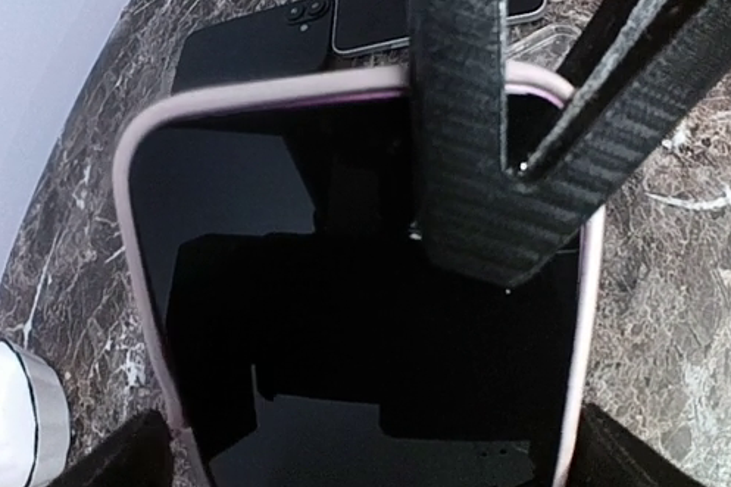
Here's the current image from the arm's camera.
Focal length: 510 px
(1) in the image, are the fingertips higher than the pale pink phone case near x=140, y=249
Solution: no
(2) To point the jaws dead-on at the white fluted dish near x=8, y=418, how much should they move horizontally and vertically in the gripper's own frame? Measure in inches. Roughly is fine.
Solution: left: 12, down: 10
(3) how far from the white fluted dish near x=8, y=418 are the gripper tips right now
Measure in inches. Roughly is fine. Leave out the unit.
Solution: 17
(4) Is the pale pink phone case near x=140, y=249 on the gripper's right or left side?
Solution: left
